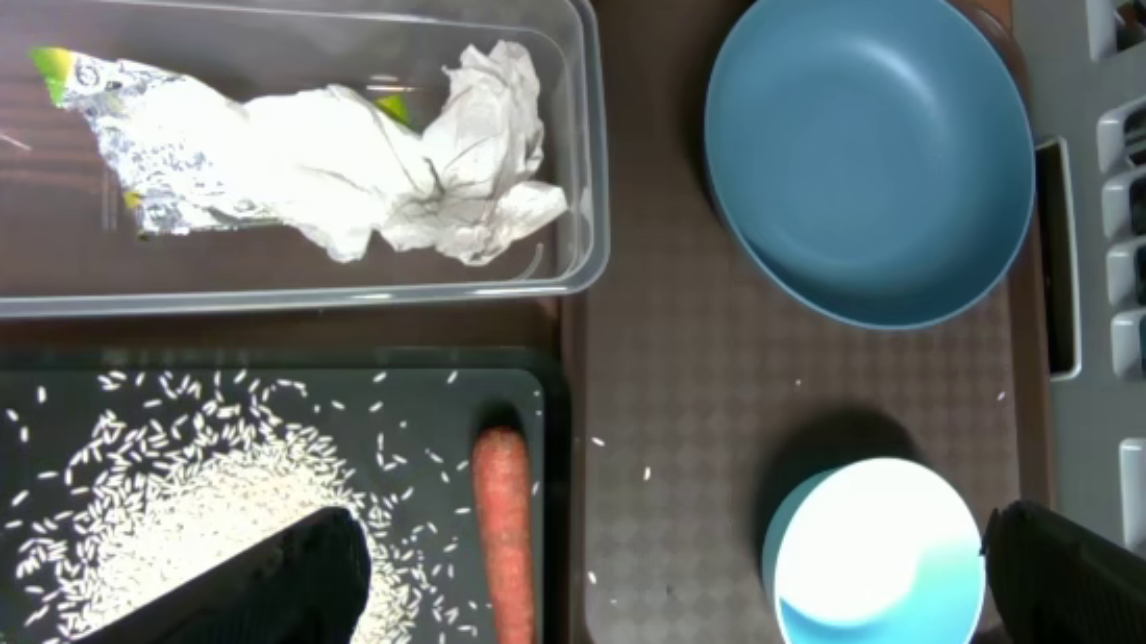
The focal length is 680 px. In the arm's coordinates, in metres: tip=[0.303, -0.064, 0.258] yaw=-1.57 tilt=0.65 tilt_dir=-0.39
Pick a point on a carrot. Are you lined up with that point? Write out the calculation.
Carrot: pixel (496, 453)
Where the gripper would land if it went straight down: (526, 437)
Error right in the picture ≈ -0.014 m
Error up in the picture ≈ -0.006 m
Picture right, in the arm's axes = (cos(yaw), sin(yaw)) = (cos(-1.57), sin(-1.57)) = (0.001, -1.000)
Picture up, in the arm's axes = (-sin(yaw), cos(yaw)) = (1.000, 0.001)
Move = error right · picture right + error up · picture up = -0.014 · (0.001, -1.000) + (-0.006) · (1.000, 0.001) = (-0.006, 0.014) m
Goal = tip + move = (0.303, -0.064) + (-0.006, 0.014) = (0.297, -0.050) m
Distance to move = √((-0.006)² + 0.014²) = 0.015 m
Lined up (within 0.02 m)? 0.015 < 0.02, so yes
